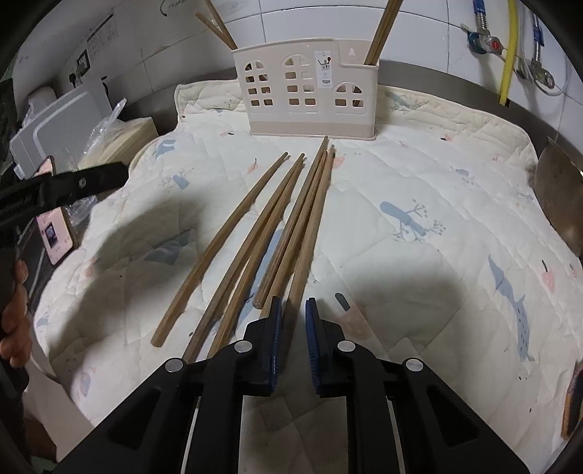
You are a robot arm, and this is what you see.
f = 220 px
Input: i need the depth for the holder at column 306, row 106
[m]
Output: 0.252 meters.
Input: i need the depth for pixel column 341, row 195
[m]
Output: 0.194 meters.
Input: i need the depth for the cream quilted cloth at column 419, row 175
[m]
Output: 0.207 meters.
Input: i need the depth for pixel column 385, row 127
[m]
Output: 0.292 meters.
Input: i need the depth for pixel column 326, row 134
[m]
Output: 0.276 meters.
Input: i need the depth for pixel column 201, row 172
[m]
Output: 0.256 meters.
